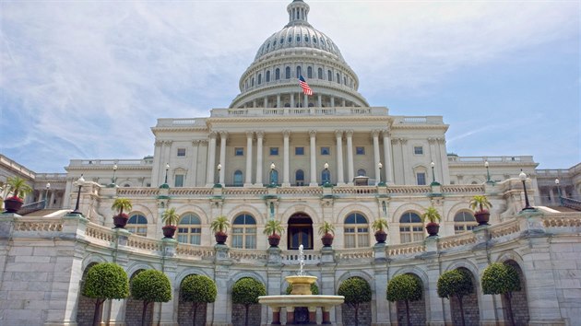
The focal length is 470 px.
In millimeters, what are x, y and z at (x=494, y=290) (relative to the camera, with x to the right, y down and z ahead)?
(10982, 6867, 25219)

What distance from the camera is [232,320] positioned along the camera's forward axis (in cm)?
3481

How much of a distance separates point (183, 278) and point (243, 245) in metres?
11.4

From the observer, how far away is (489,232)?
2853 cm

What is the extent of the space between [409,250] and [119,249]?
19.9 m

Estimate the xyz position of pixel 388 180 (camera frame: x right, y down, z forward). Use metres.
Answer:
(16.17, 2.81, 77.25)

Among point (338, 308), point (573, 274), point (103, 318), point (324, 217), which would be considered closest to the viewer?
point (573, 274)

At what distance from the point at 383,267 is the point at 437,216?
5.68 meters

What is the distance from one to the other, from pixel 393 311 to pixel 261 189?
1833 centimetres

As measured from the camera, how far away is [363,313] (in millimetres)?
35375

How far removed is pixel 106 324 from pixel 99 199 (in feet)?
66.7

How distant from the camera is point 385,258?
34438 millimetres

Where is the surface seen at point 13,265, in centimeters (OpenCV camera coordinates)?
(-1477, 548, 2500)

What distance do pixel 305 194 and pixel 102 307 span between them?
2274 centimetres

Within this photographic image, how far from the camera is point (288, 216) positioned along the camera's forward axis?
4541 centimetres

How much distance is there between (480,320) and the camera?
28.6 meters

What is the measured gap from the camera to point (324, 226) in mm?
38688

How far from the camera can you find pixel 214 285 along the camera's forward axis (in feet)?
105

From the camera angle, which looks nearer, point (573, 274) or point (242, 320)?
point (573, 274)

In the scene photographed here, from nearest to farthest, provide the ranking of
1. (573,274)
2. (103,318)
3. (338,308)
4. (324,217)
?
(573,274)
(103,318)
(338,308)
(324,217)

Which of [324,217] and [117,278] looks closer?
[117,278]

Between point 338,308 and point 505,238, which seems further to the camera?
point 338,308

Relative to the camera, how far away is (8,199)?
25625 mm
